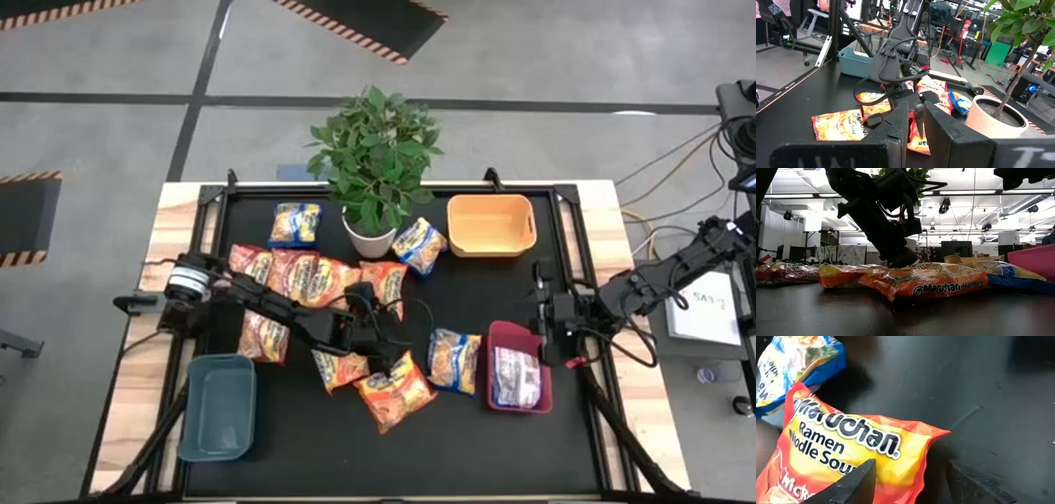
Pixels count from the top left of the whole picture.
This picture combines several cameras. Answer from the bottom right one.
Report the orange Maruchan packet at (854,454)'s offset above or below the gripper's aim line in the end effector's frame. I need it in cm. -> Up: 0.9 cm.
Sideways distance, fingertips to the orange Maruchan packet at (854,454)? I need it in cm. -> Left: 3.4 cm.
